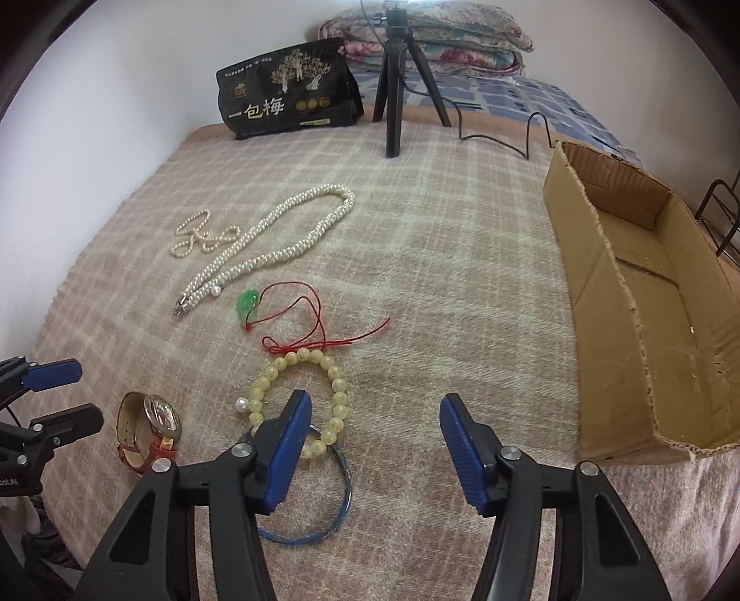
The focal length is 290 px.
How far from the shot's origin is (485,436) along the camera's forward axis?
0.273ft

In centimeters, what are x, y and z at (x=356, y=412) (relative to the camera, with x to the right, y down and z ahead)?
(-0.8, 4.7, 14.1)

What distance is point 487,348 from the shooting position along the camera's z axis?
15.2 centimetres

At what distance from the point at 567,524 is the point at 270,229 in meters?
0.266

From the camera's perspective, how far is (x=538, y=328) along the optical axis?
15.4 centimetres

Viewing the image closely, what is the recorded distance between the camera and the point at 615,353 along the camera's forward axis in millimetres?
95

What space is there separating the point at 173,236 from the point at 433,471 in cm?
32.1

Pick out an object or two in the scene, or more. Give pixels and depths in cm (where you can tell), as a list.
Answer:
- woven plaid blanket (463, 259): 18.8 cm
- watch (153, 426): 12.3 cm
- yellow bead bracelet (340, 398)
- cardboard box (601, 296): 11.3 cm
- black bag (289, 88): 30.8 cm

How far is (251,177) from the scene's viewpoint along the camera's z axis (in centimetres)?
28.7

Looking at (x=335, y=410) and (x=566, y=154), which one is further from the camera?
(x=566, y=154)

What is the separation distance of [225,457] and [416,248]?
17.4cm

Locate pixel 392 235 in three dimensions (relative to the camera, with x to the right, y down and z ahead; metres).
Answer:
(0.016, -0.064, 0.206)

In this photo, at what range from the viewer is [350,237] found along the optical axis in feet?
0.685

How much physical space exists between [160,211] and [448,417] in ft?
1.333

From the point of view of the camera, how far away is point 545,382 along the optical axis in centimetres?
13.6

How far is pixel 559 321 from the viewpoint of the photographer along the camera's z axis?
0.508 feet

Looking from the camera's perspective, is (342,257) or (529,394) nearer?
(529,394)

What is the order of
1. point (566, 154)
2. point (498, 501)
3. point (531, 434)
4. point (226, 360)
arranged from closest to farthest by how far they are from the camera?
point (498, 501) < point (531, 434) < point (226, 360) < point (566, 154)
